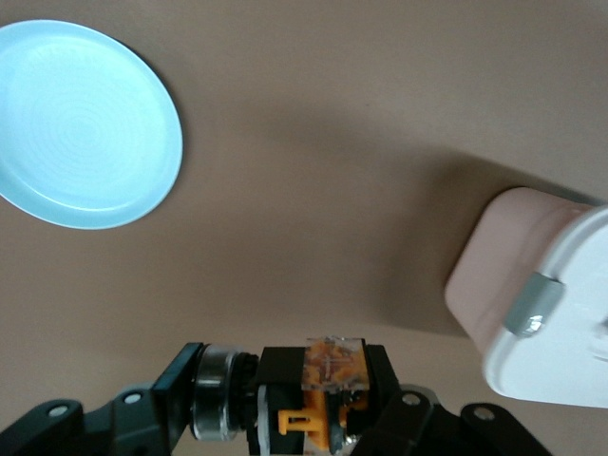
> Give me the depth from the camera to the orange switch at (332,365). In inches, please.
5.2 inches
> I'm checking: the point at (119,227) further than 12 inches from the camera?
yep
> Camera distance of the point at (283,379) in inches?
5.0 inches
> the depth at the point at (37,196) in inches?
14.2 inches
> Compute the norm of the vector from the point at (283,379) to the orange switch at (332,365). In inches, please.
0.7 inches
